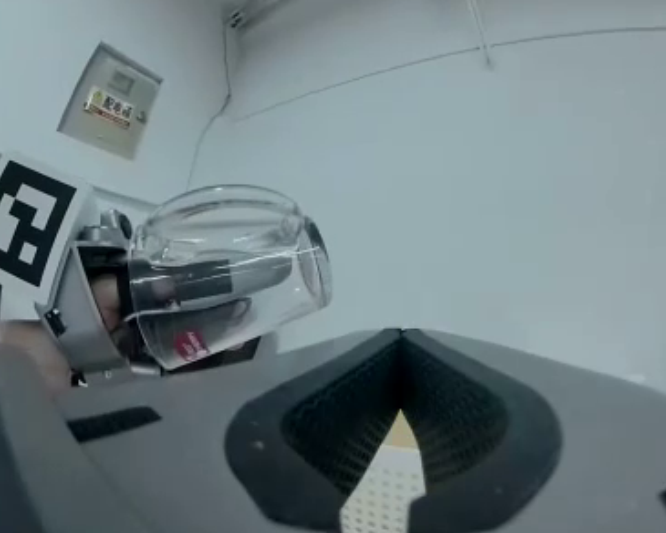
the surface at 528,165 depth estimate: 76.2 cm.
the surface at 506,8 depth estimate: 74.8 cm.
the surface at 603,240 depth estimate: 62.5 cm.
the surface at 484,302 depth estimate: 85.8 cm.
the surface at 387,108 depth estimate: 109.8 cm.
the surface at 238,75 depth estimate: 185.0 cm.
